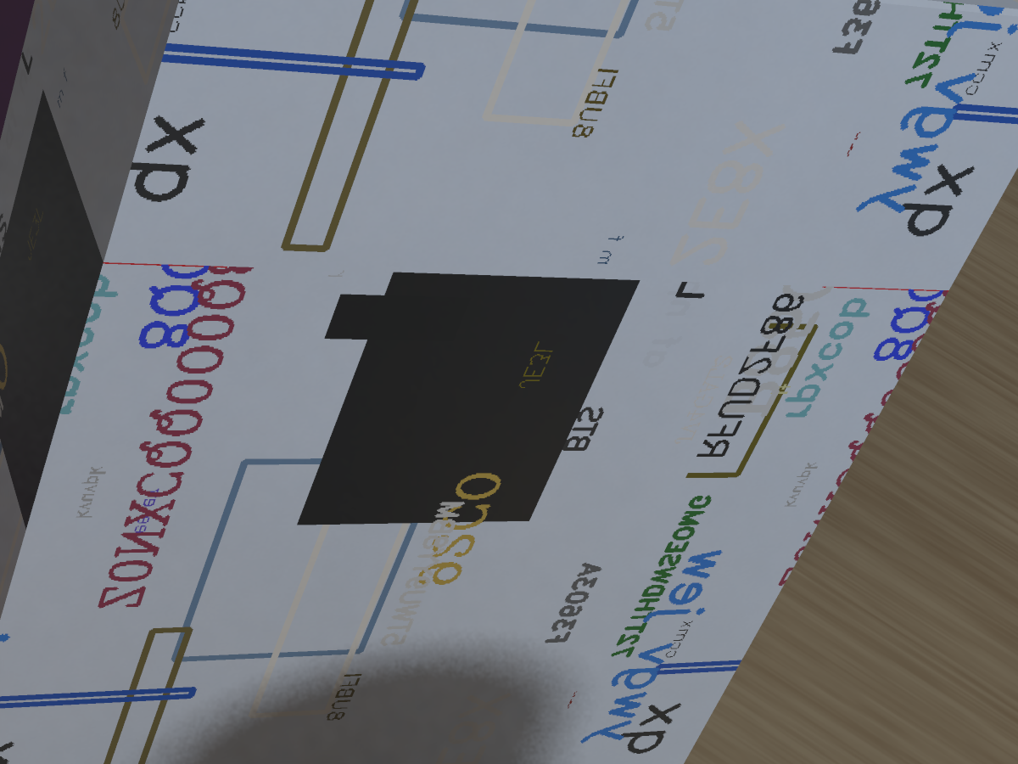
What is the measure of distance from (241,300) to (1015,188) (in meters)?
0.48

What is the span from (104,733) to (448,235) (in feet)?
0.38

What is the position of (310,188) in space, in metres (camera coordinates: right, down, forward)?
(-0.029, -0.028, 0.358)

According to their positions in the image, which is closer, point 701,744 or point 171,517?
point 171,517

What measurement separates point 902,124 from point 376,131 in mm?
88

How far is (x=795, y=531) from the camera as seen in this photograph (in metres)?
0.46

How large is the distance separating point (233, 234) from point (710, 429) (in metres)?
0.10

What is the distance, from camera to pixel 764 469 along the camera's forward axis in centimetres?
44.0

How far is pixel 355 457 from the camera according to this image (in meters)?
0.40

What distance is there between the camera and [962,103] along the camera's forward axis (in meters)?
0.39

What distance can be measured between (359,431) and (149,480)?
3.4cm

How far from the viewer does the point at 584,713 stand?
0.47 metres

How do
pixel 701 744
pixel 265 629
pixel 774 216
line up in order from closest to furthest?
pixel 774 216 < pixel 265 629 < pixel 701 744

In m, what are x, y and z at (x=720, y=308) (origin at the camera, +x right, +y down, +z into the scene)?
(0.035, -0.012, 0.406)

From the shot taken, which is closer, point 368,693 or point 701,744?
point 368,693

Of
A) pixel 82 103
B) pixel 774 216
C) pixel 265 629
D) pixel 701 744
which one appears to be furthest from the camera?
pixel 701 744

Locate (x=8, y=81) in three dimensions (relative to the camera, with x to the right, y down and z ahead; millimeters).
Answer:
(-133, -80, 660)

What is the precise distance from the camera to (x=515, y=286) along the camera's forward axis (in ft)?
1.27

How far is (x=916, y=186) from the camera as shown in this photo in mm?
402

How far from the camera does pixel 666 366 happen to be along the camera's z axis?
41.2 cm

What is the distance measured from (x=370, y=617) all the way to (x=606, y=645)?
0.05 metres

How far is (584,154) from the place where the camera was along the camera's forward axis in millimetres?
372
